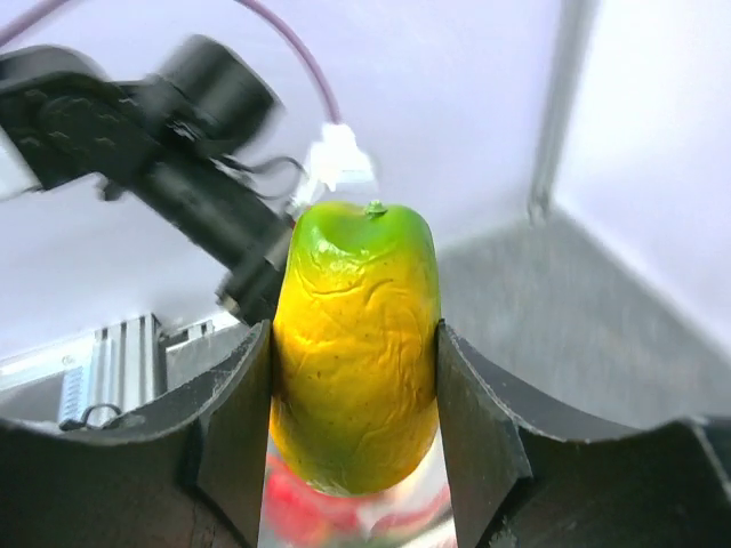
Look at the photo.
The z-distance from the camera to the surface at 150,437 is 61 mm.
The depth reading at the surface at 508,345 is 613 mm.
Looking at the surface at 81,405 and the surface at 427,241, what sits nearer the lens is the surface at 427,241.
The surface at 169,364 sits 655 mm from the camera.
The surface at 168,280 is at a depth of 701 mm.
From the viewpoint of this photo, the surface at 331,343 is 123 mm away.
